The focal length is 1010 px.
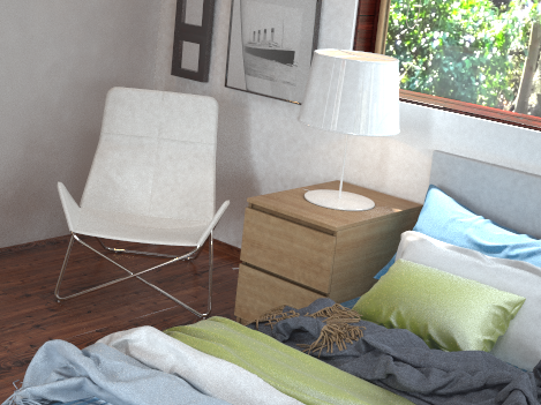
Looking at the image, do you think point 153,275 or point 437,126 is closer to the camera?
point 437,126

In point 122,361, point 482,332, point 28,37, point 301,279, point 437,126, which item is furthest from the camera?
point 28,37

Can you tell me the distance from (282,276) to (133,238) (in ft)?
1.94

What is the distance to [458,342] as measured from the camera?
317 centimetres

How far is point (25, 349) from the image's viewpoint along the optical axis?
11.9 ft

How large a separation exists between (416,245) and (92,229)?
1263mm

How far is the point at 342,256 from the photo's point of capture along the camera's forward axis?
12.4 feet

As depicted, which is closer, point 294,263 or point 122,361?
point 122,361

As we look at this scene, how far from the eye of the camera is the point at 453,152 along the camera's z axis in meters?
4.08

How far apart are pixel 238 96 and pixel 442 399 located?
2.34 meters

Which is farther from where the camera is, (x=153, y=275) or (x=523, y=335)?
(x=153, y=275)

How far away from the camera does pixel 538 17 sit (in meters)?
3.92

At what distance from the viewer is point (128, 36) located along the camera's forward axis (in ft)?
16.0

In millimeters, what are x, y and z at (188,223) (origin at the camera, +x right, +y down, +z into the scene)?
(-352, 85, 4329)

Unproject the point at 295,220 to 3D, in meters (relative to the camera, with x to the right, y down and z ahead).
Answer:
(0.09, 0.06, 3.85)

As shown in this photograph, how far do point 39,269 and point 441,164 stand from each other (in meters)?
1.77

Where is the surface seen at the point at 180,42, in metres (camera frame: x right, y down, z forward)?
(-0.44, -0.79, 4.90)

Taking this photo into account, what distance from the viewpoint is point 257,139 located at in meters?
4.71

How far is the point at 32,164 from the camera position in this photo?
4.63 meters

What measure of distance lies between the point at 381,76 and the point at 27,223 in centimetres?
188

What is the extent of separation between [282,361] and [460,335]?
2.07ft

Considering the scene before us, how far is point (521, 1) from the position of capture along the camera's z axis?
13.0 ft

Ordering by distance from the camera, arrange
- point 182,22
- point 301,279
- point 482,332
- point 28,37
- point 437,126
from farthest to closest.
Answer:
point 182,22, point 28,37, point 437,126, point 301,279, point 482,332
